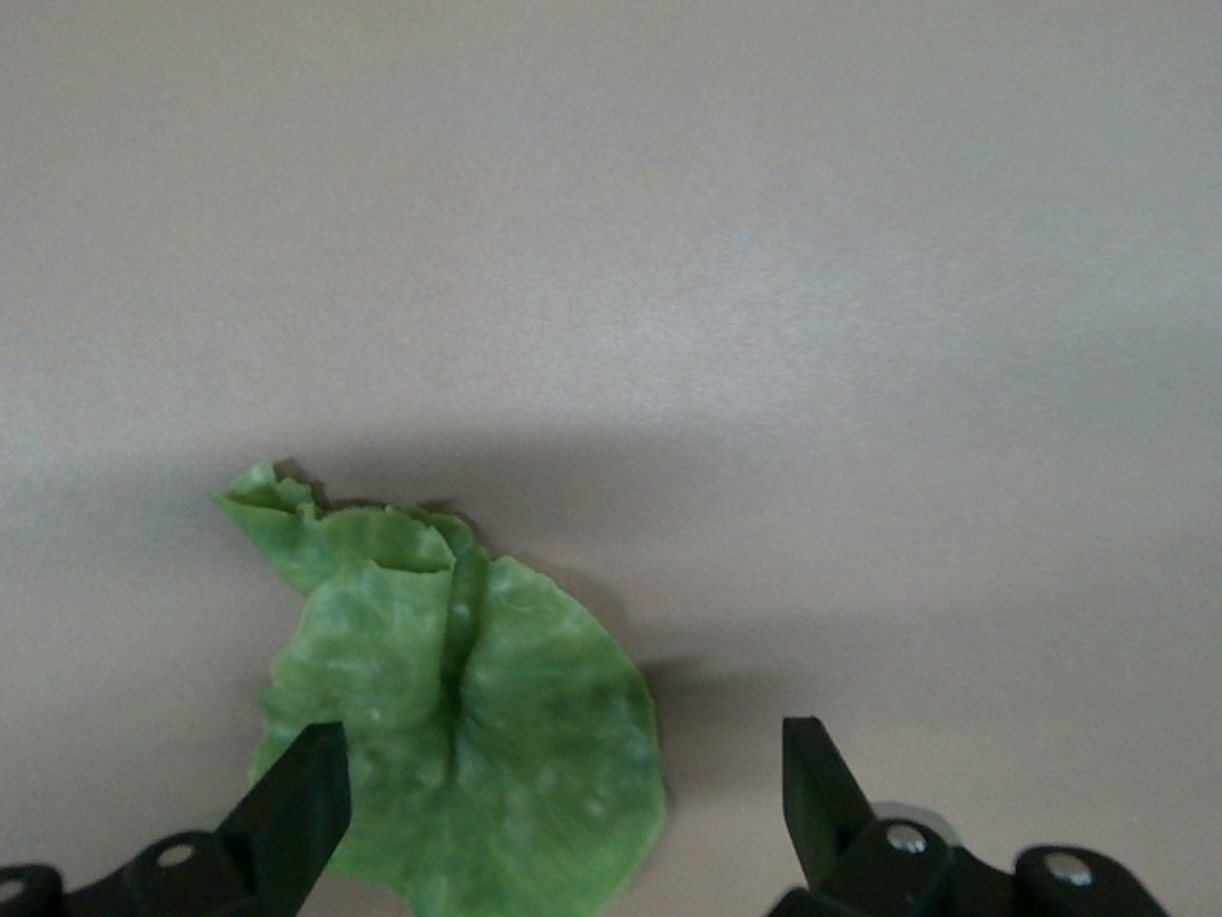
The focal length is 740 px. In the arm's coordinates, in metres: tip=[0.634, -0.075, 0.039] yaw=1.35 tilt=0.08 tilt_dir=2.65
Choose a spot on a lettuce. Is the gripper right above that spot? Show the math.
Lettuce: at (493, 711)
Spot straight below the gripper: (572, 677)
Gap right in the image ≈ -0.021 m
Gap up in the image ≈ -0.008 m
Image right, in the arm's axes = (cos(yaw), sin(yaw)) = (cos(1.35), sin(1.35)) = (0.219, 0.976)
Image up, in the arm's axes = (-sin(yaw), cos(yaw)) = (-0.976, 0.219)
Move = gap right * image right + gap up * image up = -0.021 * (0.219, 0.976) + (-0.008) * (-0.976, 0.219) = (0.003, -0.022) m
Target = tip + move = (0.634, -0.075) + (0.003, -0.022) = (0.637, -0.097) m
Distance to move = sqrt(0.003^2 + (-0.022)^2) = 0.022 m
Lined up (within 0.02 m)? 0.022 >= 0.02, so no
